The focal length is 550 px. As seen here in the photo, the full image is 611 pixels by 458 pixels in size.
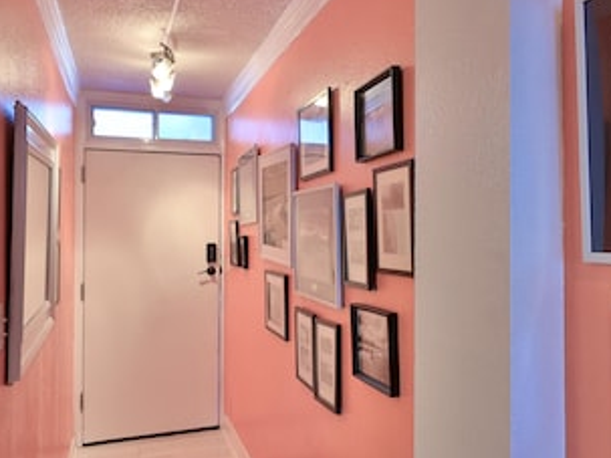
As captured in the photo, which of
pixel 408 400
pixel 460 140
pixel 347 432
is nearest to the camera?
pixel 460 140

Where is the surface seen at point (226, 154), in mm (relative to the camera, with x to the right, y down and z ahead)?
(-544, -532, 3997)

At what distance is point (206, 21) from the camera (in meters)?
2.55

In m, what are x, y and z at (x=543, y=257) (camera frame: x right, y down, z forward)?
(0.41, 0.05, 0.92)

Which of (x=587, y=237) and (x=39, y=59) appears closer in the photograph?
(x=587, y=237)

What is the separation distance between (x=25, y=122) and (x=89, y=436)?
2.84 meters

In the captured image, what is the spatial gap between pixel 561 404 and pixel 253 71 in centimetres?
263

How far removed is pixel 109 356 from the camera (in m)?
3.91

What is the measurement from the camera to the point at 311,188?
215 cm

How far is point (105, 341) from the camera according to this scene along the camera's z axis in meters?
3.90

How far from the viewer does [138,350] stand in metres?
3.95

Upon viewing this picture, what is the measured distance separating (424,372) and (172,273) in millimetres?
3058

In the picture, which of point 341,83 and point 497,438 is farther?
point 341,83

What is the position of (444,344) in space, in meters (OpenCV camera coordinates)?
(0.29, 0.24, 1.12)

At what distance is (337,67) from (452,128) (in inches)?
36.4

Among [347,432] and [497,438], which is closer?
[497,438]

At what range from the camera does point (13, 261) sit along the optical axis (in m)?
1.64

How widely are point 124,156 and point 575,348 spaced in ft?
11.5

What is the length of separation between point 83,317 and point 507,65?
3.56 m

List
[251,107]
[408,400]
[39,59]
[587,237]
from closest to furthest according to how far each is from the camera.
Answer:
[587,237]
[408,400]
[39,59]
[251,107]

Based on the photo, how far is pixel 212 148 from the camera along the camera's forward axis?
4.08 metres

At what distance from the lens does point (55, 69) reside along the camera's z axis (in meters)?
2.74

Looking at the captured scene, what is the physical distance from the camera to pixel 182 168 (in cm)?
404
